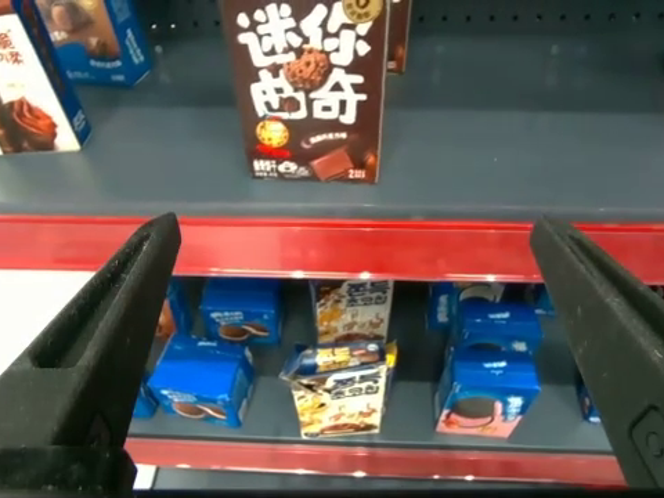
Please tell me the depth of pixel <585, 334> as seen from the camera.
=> 10.1 centimetres
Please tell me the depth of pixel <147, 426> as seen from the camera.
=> 58.7 centimetres
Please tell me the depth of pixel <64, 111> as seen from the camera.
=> 32.3 centimetres
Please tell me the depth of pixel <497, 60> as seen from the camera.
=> 44.6 centimetres
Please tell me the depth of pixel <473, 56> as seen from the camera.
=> 45.1 centimetres
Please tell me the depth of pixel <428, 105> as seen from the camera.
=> 38.4 centimetres
